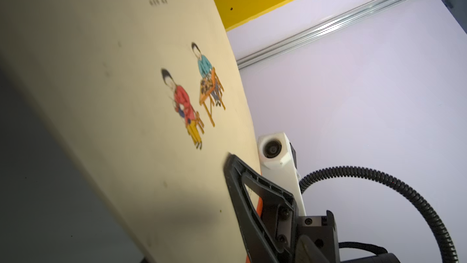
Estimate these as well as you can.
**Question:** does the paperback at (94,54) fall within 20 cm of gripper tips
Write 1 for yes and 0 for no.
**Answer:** 1

